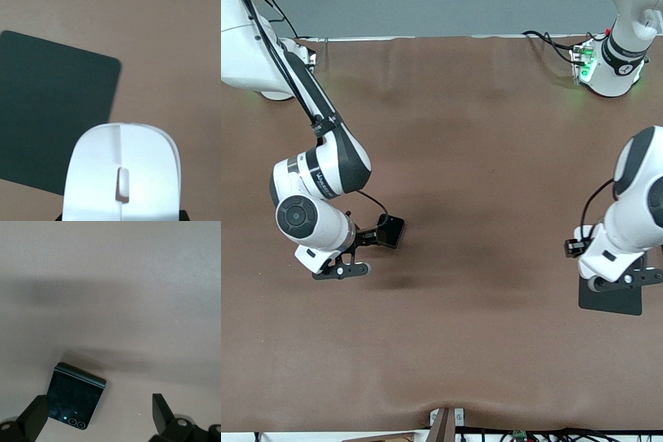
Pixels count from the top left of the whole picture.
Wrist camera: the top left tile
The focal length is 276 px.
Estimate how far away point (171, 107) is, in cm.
36.4
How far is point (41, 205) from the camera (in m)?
0.408
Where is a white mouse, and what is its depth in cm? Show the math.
Pixel: (122, 197)
Edge pixels: (63, 209), (178, 209)
Apparent size = 178 - 63 = 115 px
Physical size: about 5.6 cm
Distance from the camera = focal length * physical size / apparent size = 276 * 5.6 / 115 = 13.4 cm
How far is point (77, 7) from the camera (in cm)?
34.0
